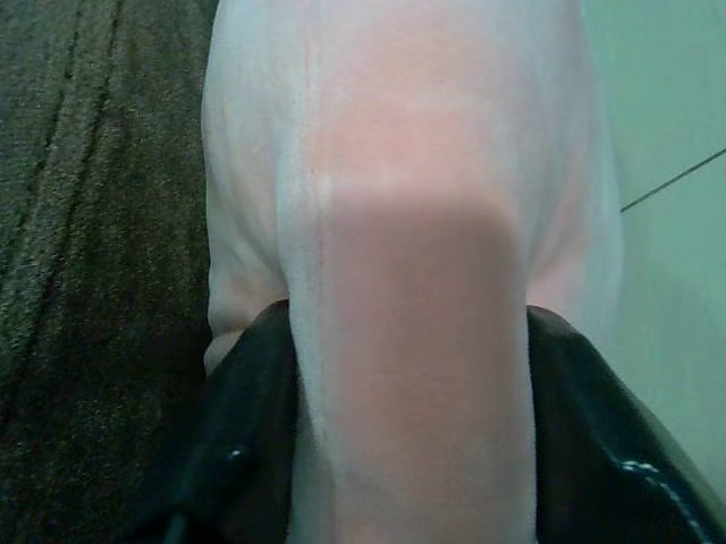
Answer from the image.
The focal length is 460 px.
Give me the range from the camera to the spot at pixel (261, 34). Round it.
9 centimetres.
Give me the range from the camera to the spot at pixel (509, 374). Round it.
7 centimetres.
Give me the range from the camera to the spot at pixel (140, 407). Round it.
9 centimetres.
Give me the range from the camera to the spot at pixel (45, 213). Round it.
10 centimetres.
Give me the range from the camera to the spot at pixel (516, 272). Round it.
7 centimetres.
